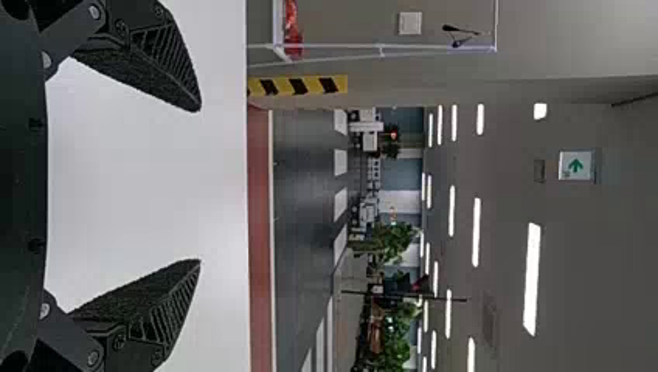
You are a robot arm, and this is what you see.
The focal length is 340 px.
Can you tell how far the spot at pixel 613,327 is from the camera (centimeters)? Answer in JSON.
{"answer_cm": 243.4}
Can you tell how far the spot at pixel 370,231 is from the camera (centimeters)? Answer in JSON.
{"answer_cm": 965.5}
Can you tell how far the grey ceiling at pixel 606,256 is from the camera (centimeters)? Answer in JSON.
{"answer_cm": 252.5}
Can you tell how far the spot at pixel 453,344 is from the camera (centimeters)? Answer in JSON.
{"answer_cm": 758.7}
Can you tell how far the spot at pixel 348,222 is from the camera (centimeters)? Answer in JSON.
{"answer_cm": 895.9}
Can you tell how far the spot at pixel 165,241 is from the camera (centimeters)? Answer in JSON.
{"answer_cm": 38.2}
